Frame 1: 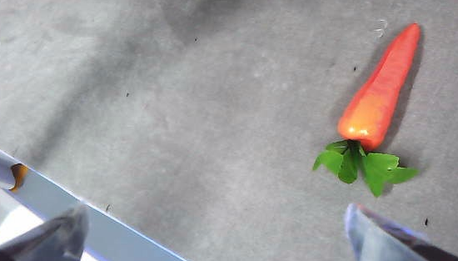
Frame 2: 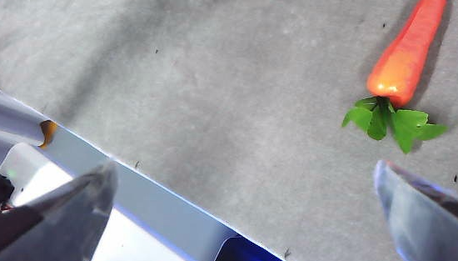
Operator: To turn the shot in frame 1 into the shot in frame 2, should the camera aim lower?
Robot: yes
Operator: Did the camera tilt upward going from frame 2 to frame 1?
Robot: yes
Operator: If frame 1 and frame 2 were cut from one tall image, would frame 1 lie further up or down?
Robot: up
